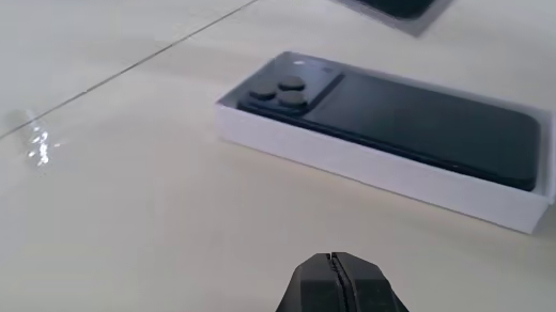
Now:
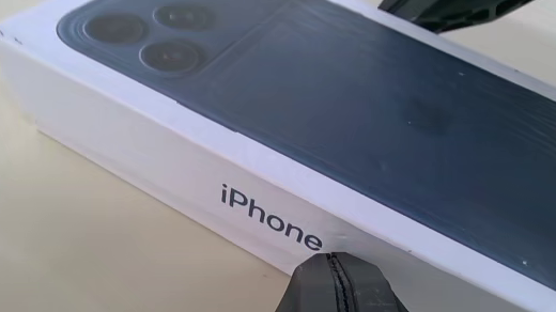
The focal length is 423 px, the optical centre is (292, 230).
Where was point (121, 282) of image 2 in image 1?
[275, 200]
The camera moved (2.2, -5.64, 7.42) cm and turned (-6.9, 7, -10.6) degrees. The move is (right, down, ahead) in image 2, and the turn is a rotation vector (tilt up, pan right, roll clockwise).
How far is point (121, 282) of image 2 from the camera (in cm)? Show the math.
In image 1: (275, 200)
Lens distortion: small
Without the rotation = (275, 200) rotated by (6.9, -7, 10.6) degrees = (233, 140)
Disparity in y = 140 - 282 = -142 px
Pixels from centre = 140 - 230 = -90 px
Depth = (focal length * move down - pixels from centre * move ahead) / disparity = (423 * (-5.64) - (-90) * 7.42) / (-142) = (-2385.72 - (-667.8)) / (-142) = -1717.92 / (-142) = 12.1 cm
